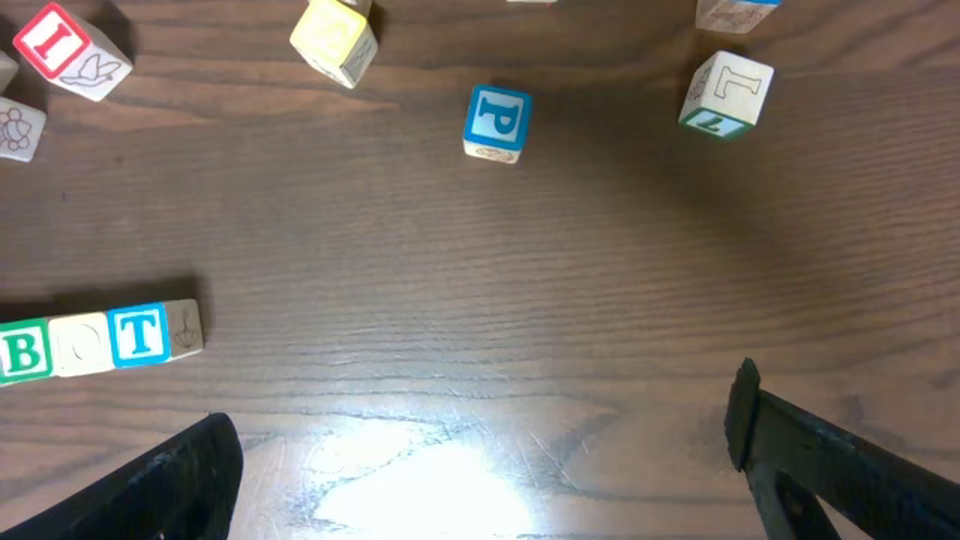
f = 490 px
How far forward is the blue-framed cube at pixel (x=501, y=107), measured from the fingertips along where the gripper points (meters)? 0.184 m
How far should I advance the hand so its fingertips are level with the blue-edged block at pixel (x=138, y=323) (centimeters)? 13.6 cm
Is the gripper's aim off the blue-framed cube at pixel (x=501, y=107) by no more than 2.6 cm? no
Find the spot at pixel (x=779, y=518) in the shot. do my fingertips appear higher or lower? higher
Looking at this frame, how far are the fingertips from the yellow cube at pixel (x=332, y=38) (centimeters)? 22.4 cm
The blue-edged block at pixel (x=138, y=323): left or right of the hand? left
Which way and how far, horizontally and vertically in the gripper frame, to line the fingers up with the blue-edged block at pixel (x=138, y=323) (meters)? left 0.170 m, then down 0.055 m
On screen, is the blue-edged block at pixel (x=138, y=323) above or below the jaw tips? above
